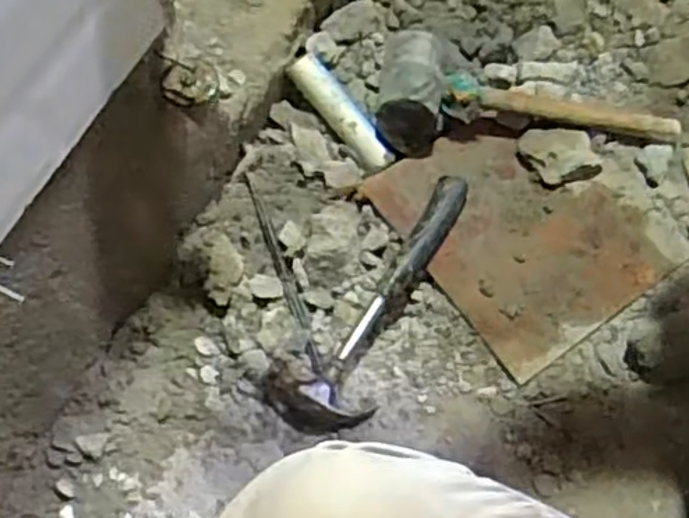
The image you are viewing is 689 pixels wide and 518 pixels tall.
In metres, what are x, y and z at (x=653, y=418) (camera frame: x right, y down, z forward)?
(0.274, 0.141, 0.717)

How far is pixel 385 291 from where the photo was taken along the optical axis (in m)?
0.733

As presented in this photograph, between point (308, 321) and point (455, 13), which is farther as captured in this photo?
point (455, 13)

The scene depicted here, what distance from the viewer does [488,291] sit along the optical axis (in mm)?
755

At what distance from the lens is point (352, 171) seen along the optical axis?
805 mm

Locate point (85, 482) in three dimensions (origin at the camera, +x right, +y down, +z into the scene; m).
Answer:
(-0.216, 0.186, 0.683)

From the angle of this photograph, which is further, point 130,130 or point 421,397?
point 421,397

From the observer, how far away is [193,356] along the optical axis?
0.725m

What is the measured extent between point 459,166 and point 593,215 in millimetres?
141

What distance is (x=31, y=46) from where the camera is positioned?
1.420ft

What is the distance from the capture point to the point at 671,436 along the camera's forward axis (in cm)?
70.7

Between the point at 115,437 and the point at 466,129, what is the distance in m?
0.452

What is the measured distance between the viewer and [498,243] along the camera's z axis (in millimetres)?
780

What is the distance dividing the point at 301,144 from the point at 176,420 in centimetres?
29.4

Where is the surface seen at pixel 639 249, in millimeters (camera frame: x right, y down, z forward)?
(289, -10, 791)

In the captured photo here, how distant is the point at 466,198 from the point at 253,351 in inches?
9.99

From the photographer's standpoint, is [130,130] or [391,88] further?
[391,88]

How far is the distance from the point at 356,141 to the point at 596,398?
33.6cm

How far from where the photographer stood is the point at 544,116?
818 millimetres

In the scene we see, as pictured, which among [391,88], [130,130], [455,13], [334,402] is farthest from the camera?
[455,13]

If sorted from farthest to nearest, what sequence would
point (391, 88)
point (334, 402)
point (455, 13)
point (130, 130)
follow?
1. point (455, 13)
2. point (391, 88)
3. point (334, 402)
4. point (130, 130)

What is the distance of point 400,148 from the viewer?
82.7cm

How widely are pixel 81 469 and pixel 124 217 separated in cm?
21.8
